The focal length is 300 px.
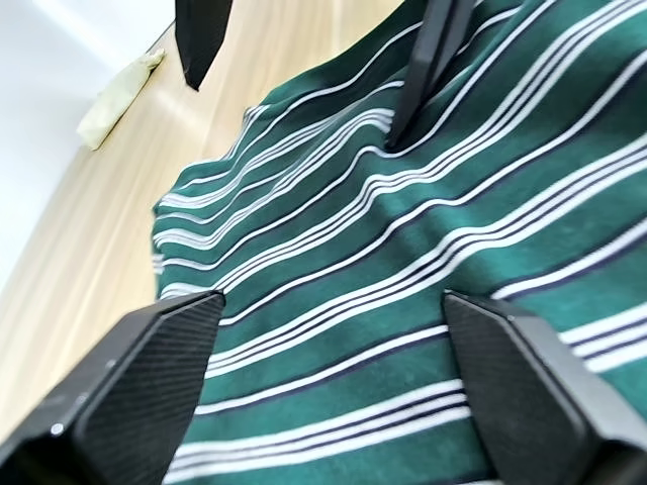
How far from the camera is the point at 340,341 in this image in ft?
0.354

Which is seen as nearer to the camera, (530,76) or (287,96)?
(530,76)

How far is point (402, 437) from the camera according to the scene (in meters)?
0.088

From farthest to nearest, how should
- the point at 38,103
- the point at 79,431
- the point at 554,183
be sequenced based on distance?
the point at 38,103 > the point at 554,183 > the point at 79,431

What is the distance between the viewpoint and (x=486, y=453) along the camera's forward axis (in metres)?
0.077

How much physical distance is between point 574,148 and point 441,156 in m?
0.040

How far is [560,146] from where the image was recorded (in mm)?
93

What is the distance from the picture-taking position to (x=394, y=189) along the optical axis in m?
0.117

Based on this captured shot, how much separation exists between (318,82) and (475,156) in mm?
109

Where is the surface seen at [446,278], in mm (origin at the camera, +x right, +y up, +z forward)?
(37, -5, 97)

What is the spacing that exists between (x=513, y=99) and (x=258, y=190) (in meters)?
0.130

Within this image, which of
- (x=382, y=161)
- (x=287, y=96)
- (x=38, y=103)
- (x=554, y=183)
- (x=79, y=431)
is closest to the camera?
(x=79, y=431)

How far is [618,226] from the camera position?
0.079 meters

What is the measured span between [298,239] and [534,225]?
0.089 metres

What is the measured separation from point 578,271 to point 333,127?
119 millimetres

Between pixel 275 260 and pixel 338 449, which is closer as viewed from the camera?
pixel 338 449

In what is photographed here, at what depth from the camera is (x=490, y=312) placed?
0.067 meters

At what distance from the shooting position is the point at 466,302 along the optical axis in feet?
0.262

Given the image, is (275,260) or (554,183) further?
(275,260)

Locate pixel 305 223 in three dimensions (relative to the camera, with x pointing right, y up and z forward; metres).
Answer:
(-0.011, 0.018, 0.141)

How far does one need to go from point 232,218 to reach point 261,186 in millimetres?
26

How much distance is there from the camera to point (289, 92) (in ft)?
0.611

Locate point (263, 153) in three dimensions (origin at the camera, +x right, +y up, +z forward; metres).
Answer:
(-0.042, 0.071, 0.197)
